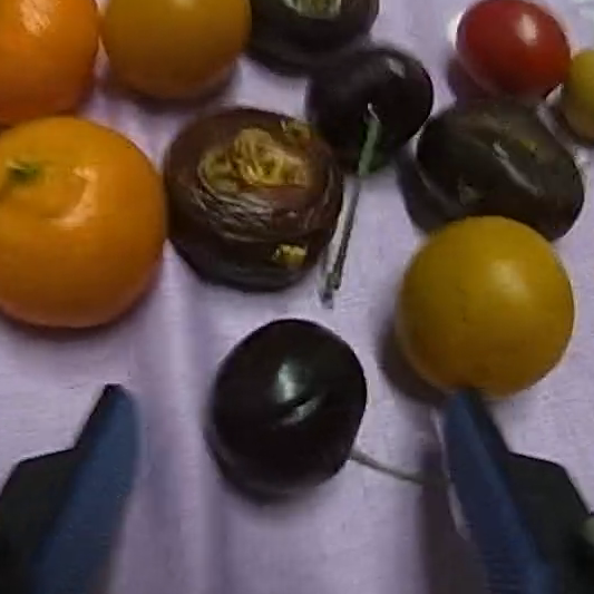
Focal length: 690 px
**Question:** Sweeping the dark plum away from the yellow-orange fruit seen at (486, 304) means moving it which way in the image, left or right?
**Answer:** left

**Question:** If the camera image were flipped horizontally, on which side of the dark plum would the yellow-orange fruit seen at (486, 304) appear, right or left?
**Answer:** left

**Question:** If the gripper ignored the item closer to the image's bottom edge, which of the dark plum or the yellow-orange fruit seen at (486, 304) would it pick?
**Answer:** the yellow-orange fruit

